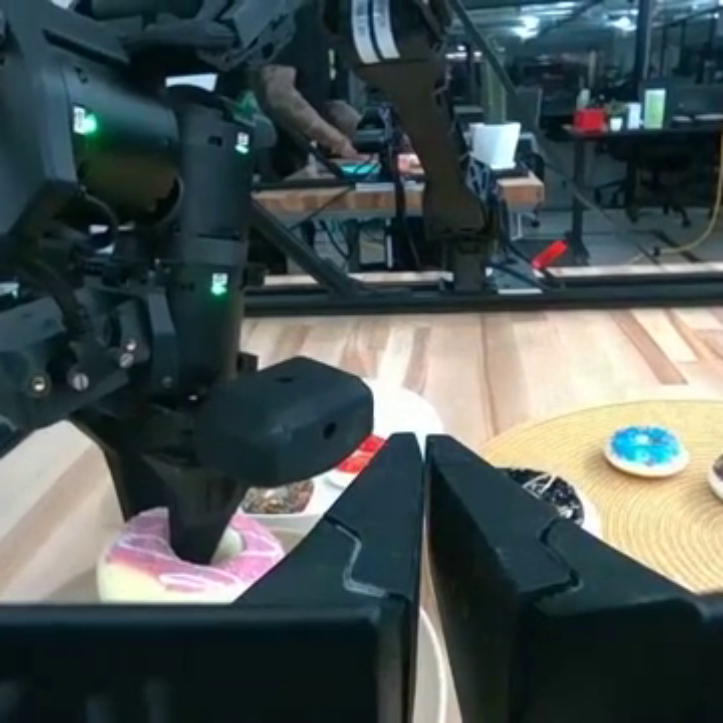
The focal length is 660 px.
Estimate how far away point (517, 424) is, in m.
0.497
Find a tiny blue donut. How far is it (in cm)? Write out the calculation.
Pixel: (643, 444)
Edges: (609, 447), (681, 447)
Size in pixels = 681 - 609 = 72 px
True size: about 4.4 cm
Distance = focal length * true size / size in pixels = 660 * 4.4 / 72 = 40.3 cm
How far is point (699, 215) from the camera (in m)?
4.191
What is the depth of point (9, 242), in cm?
20.4
